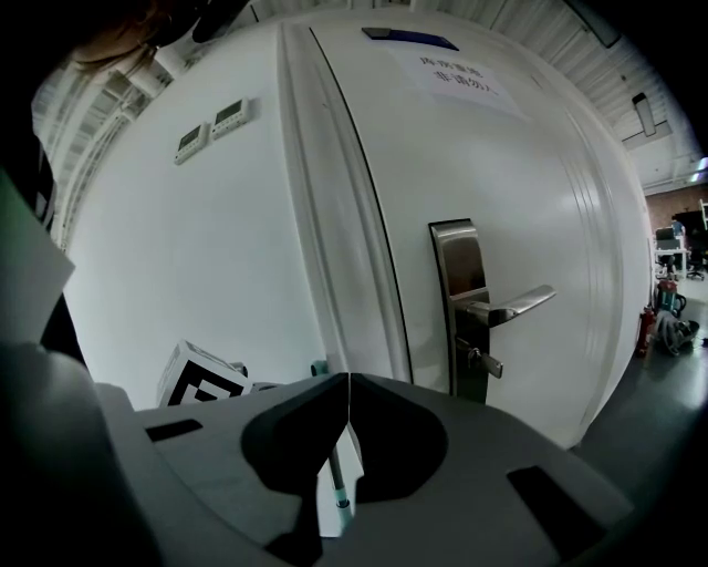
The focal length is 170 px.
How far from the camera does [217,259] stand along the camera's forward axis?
219 millimetres

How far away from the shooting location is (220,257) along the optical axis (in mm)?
218

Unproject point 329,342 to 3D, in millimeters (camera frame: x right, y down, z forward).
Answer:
(-30, 69, 196)

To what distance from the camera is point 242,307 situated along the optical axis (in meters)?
0.221

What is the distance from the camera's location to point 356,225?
0.206 meters

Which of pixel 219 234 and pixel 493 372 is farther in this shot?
pixel 219 234

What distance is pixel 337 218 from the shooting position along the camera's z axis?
0.198 meters

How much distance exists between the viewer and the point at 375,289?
21.2 cm

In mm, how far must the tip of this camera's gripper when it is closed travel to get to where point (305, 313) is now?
130

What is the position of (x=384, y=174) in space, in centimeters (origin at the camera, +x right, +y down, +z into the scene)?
(4.2, -15.6, 20.7)

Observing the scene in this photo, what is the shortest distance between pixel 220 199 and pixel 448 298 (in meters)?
0.381

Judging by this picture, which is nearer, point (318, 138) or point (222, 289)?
point (318, 138)

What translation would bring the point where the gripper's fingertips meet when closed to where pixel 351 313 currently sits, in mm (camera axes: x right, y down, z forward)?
(3, -19, 94)

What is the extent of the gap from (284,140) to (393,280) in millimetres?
249

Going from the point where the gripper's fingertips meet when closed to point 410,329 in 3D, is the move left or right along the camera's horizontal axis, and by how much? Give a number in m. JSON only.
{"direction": "right", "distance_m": 0.085}

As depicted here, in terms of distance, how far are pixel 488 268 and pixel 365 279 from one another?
7.25 inches

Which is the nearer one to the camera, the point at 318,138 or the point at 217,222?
the point at 318,138

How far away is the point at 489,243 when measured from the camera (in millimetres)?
206

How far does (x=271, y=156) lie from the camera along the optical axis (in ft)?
0.688

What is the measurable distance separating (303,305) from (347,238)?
10.6 centimetres

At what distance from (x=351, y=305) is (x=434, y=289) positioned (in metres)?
0.115

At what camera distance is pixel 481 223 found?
0.675ft

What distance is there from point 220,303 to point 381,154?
1.089ft

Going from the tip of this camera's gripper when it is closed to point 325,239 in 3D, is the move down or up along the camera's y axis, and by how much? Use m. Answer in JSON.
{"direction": "up", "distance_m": 0.108}

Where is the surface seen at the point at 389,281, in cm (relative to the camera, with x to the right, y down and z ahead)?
(4.7, -0.5, 21.7)
